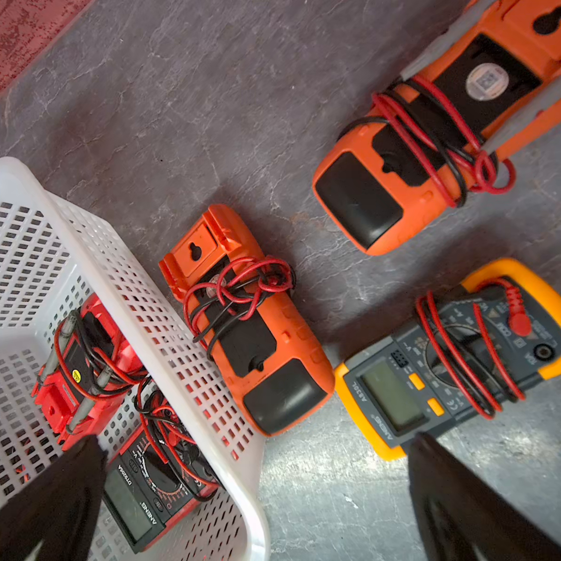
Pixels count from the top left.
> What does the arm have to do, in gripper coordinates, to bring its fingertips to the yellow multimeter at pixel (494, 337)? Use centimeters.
14.1 centimeters to the right, then 2.5 centimeters down, then 8.8 centimeters forward
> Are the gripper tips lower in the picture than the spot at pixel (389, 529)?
no
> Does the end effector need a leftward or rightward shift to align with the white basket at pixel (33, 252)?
left
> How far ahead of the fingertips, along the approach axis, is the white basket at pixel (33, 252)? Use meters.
0.247 meters
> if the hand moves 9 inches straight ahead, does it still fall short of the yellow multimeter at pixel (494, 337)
no
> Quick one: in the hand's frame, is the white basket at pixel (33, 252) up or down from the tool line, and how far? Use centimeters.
4.3 centimeters down
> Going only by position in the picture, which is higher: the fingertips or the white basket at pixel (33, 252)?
the white basket at pixel (33, 252)
